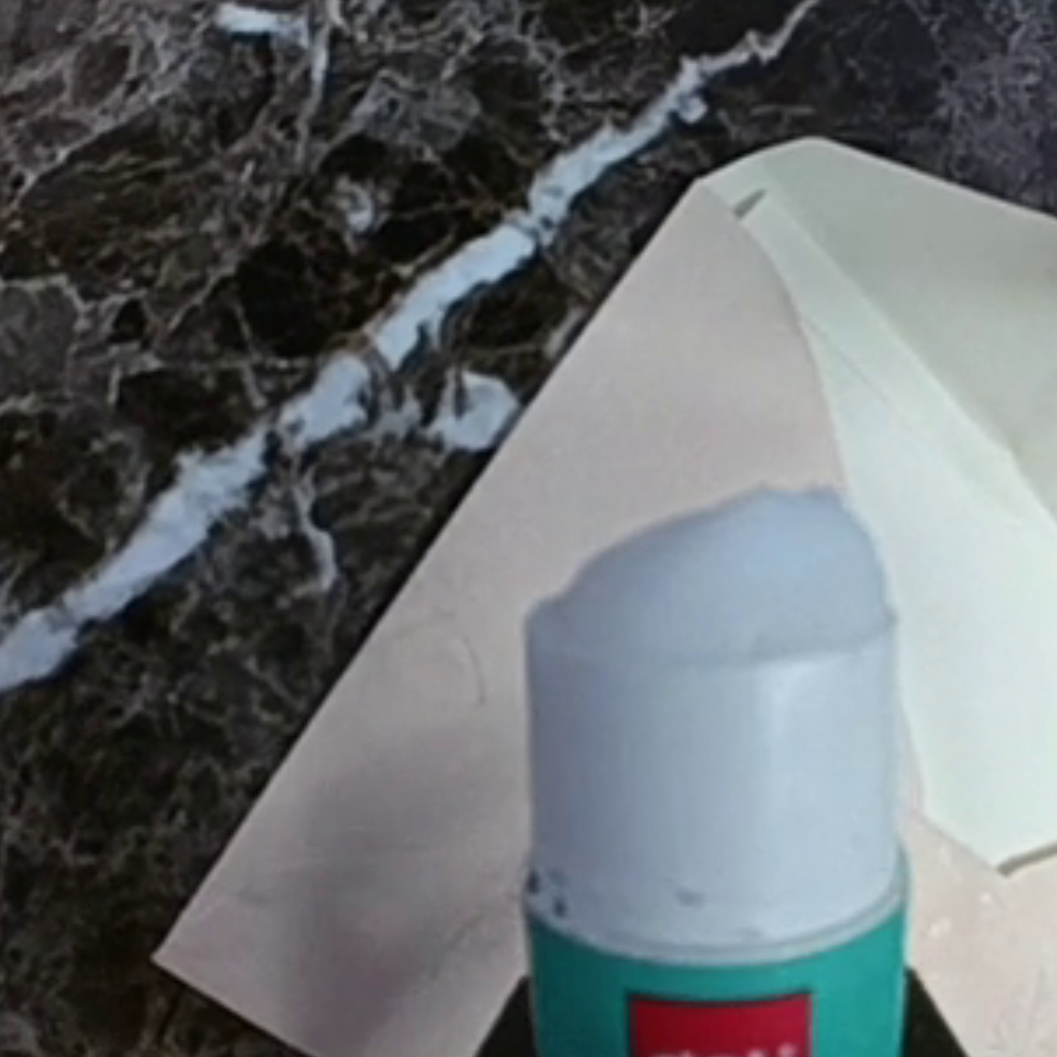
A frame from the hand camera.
Prompt: If a hook dragged the small white cap at <708, 673> horizontally until it reached the nearer side edge of the picture, would it move left or right?
Response: right

Prompt: Pushed sideways the long way to the frame's border, which border does the small white cap at <708, 673> hit, right or left?
Response: left

